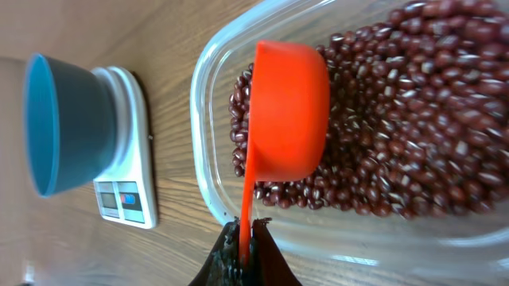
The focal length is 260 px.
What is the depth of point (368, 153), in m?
0.13
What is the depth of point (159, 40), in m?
0.32
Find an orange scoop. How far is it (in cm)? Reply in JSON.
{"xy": [290, 96], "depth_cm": 10.1}
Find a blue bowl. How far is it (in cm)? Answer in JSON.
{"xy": [69, 108], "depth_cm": 25.7}
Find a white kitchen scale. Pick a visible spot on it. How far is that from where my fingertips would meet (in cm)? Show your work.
Where the fingertips would meet: at (252, 236), depth ≈ 9.5 cm
White kitchen scale: at (122, 183), depth ≈ 34.6 cm
Ahead = object depth - fingertip depth = 34.6 - 9.5 = 25.1 cm
Right of the fingertips ≈ -17.4 cm
Down from the fingertips ≈ 2.2 cm
Straight-line distance = √(ahead² + right² + down²) = √(25.1² + (-17.4)² + 2.2²) = 30.6 cm
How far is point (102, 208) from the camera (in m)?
0.41
